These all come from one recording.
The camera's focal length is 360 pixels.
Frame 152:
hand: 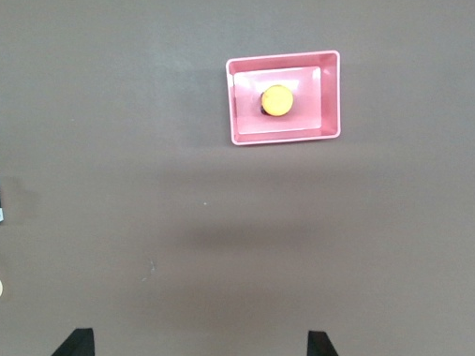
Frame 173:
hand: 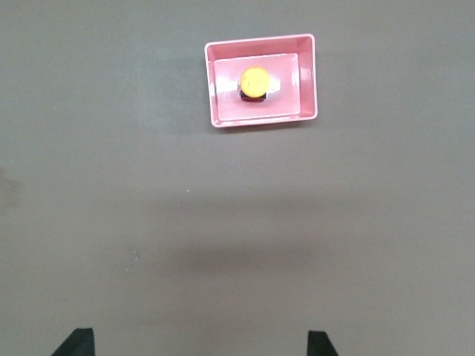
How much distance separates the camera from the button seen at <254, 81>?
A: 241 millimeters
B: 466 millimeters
B
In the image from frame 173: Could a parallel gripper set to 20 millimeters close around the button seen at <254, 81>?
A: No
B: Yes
A
